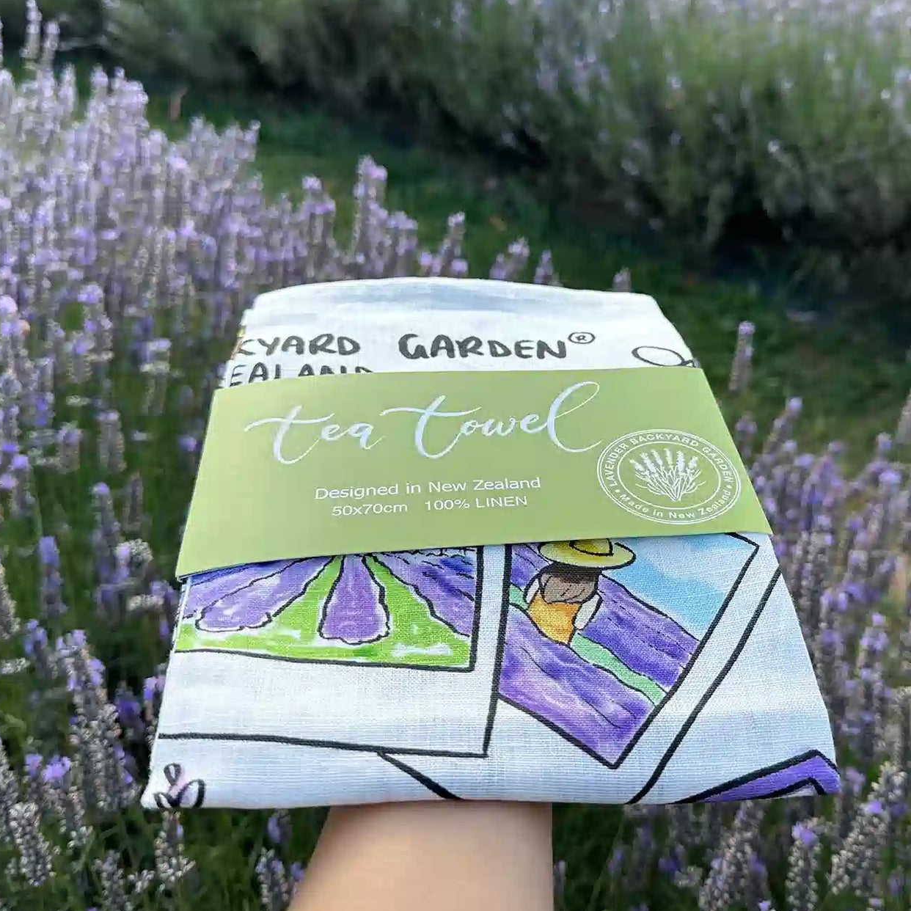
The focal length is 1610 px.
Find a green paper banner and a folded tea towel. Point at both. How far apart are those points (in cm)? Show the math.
Green paper banner: at (461, 465), depth ≈ 49.2 cm
Folded tea towel: at (484, 613), depth ≈ 46.3 cm
Difference across the image ≈ 4.2 cm
Depth difference = 49.2 - 46.3 = 2.9 cm
Straight-line distance = √(difference across the image² + depth difference²) = √(4.2² + 2.9²) = 5.1 cm
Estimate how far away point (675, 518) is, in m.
0.480
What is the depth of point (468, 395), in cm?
51.8
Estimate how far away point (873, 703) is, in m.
0.549
